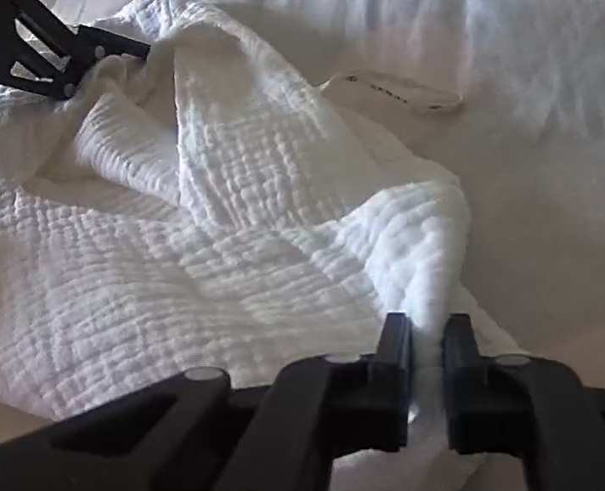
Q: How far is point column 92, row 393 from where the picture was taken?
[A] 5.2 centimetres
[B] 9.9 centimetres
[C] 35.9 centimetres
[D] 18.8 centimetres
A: [D]
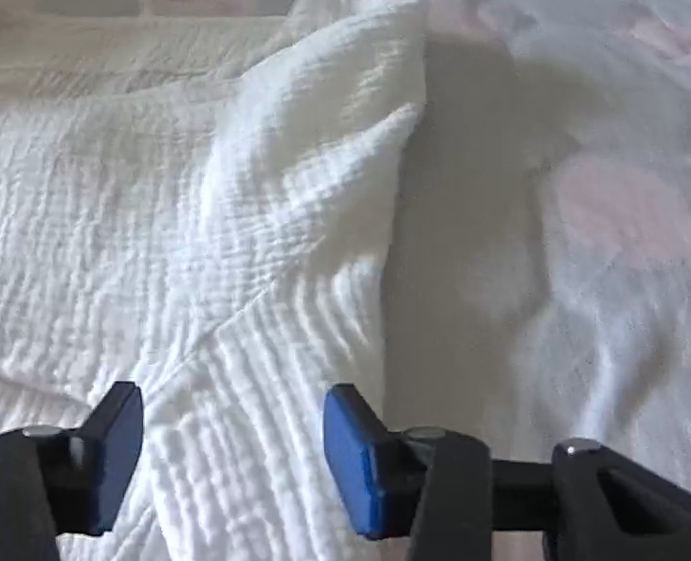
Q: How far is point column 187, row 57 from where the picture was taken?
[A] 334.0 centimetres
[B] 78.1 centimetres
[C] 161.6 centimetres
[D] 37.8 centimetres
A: [D]
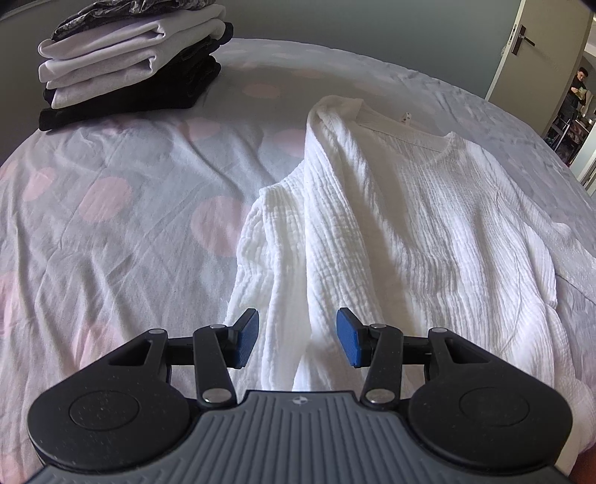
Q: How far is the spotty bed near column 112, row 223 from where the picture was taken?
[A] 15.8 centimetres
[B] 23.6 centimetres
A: [B]
